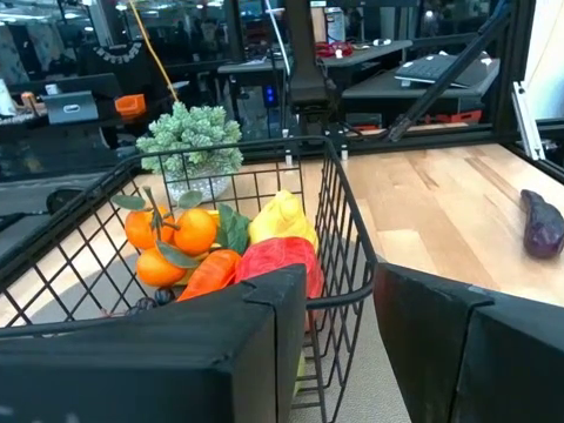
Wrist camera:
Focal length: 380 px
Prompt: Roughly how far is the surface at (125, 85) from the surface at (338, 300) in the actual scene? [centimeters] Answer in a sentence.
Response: The vector from the surface at (125, 85) to the surface at (338, 300) has a length of 231.6 cm.

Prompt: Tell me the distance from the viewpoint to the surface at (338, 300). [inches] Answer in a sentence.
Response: From the lens, the surface at (338, 300) is about 6.5 in away.

